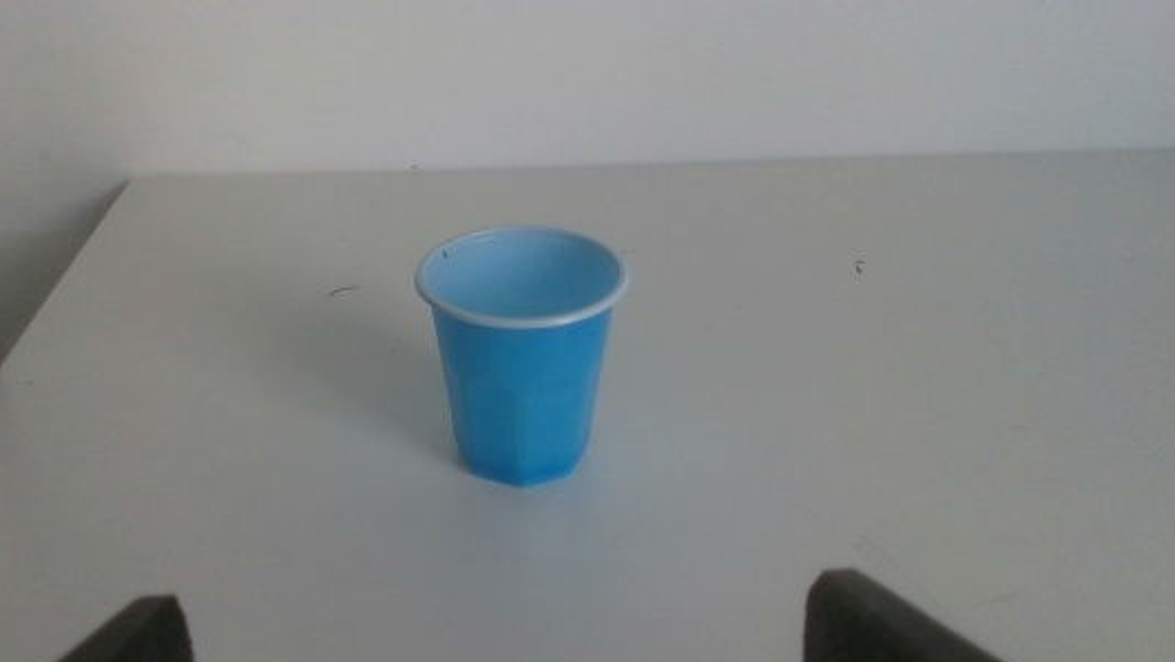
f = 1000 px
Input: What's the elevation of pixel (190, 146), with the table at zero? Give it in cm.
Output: 2.1
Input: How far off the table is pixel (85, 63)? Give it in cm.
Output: 7.4
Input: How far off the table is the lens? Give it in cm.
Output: 24.2
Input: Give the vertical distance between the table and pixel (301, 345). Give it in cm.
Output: 0.0
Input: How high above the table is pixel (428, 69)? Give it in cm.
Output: 6.5
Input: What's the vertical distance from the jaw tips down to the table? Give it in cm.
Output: 14.9
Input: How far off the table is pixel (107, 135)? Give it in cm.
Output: 2.9
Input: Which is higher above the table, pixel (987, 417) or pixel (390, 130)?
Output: pixel (390, 130)
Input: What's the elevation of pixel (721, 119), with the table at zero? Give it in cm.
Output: 3.0
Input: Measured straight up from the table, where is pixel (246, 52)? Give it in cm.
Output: 7.8
